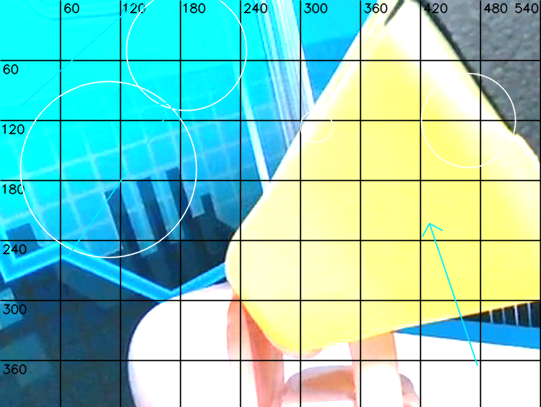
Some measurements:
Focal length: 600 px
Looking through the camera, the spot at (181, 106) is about 759 mm away.
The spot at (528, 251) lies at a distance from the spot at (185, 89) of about 736 mm.
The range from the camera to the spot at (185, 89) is 766 mm.
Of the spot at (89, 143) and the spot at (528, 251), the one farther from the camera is the spot at (89, 143).
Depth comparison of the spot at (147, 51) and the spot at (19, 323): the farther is the spot at (147, 51).
